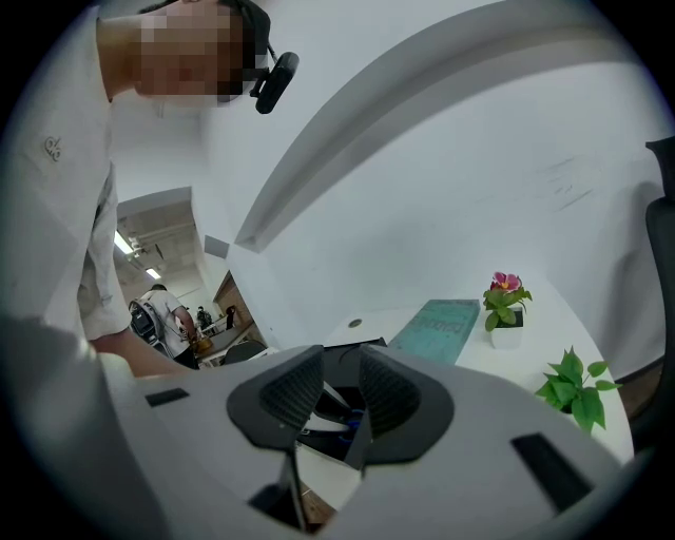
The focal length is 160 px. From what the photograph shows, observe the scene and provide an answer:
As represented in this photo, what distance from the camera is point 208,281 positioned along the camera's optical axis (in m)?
3.087

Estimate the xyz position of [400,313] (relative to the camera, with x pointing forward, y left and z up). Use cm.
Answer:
(57.5, -23.1, -17.3)

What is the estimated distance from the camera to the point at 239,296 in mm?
2149

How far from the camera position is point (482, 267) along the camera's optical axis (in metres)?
0.384

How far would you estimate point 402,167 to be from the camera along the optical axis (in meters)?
0.424

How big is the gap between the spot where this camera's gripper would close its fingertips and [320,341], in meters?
1.105

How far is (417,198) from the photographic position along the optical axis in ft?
1.431

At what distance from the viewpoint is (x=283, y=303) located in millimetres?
1212

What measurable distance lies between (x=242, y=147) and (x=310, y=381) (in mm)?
990

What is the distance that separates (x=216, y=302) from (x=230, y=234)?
4.300 m

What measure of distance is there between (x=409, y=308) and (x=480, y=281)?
266 millimetres

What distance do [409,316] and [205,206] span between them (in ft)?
4.971

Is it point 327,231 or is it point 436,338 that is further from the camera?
point 327,231

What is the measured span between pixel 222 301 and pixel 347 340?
4168mm

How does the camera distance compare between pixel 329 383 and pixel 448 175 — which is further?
pixel 448 175

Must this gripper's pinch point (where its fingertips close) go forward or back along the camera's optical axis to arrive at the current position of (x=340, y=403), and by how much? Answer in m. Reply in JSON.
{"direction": "forward", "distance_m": 0.133}

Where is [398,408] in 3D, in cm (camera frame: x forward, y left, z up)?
(6.4, -3.0, -7.2)

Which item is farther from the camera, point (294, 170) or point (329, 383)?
point (294, 170)

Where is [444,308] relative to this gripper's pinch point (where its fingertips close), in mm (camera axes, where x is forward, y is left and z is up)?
(310, -318, -66)

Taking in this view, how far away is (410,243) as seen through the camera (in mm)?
499

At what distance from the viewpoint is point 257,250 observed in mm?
1165

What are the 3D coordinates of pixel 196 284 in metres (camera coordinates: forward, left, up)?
(3.933, 4.391, -0.489)

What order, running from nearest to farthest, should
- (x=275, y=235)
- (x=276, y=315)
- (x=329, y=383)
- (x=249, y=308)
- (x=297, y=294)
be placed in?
1. (x=329, y=383)
2. (x=275, y=235)
3. (x=297, y=294)
4. (x=276, y=315)
5. (x=249, y=308)

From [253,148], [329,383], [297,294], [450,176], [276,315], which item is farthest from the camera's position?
[276,315]

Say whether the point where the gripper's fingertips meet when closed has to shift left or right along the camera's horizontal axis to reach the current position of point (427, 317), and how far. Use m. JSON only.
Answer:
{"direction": "right", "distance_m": 0.264}

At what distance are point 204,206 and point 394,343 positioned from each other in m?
1.494

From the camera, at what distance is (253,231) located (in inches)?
41.19
